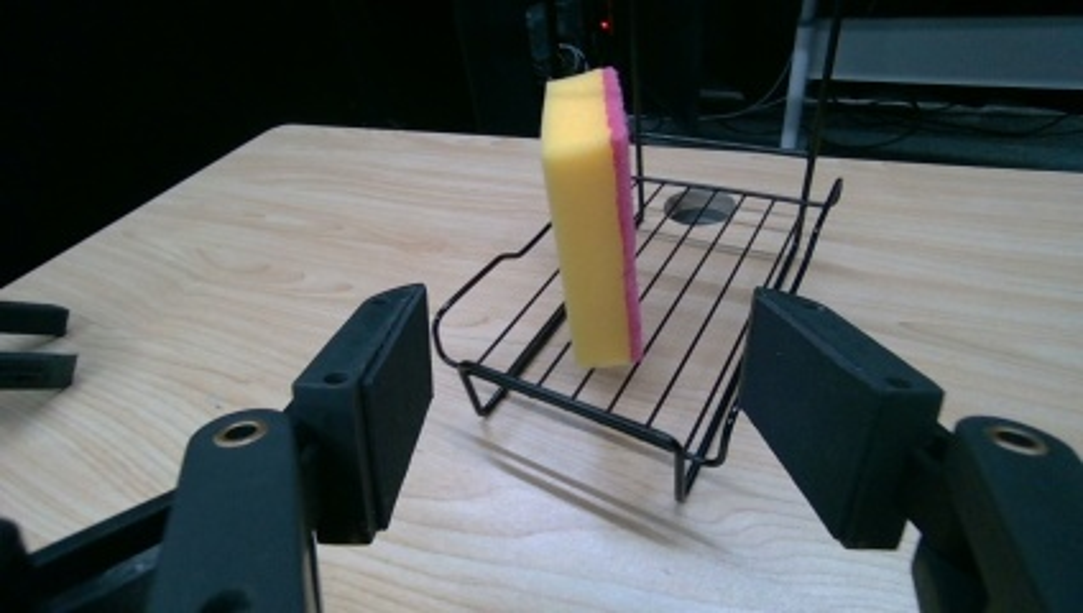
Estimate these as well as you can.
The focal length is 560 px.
- I'm about to grab the sponge. How wide is it? Use centimetres. Use a full sentence.
- To grasp the sponge, the gripper must open about 2.9 centimeters.
- Tell me the distance from the viewpoint to the sponge. Use centimetres. Use a full sentence.
- In this image, the depth of the sponge is roughly 19.3 centimeters.
- Before I go further, how long is the sponge? Use centimetres. Use a full sentence.
- Taking its longest dimension, the sponge measures about 12.5 centimeters.
- Q: distance between the rack near x=726, y=238 and the sponge near x=583, y=123? Use centimetres. Use a full sentence.
- Measured in 3D, the distance from the rack near x=726, y=238 to the sponge near x=583, y=123 is 20.2 centimeters.
